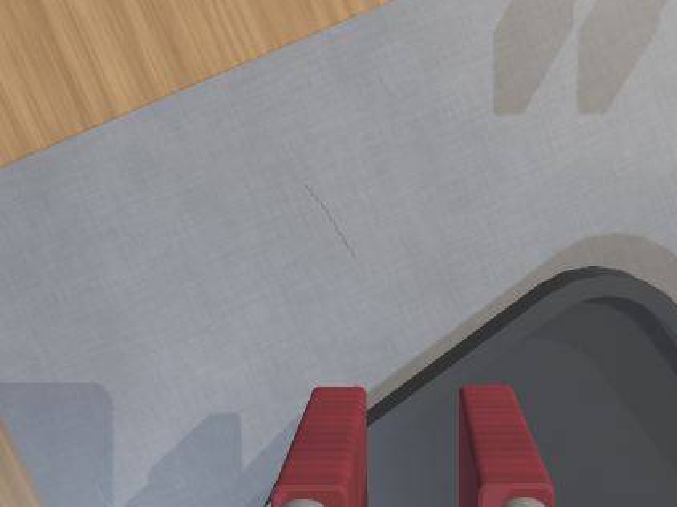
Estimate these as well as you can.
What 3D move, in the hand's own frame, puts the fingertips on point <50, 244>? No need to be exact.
12 cm left, 2 cm up and 10 cm forward in the hand's frame.
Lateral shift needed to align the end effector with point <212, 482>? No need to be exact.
7 cm left, more or less.
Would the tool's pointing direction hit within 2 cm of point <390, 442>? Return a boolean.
False
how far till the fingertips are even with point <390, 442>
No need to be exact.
Point <390, 442>: 10 cm.
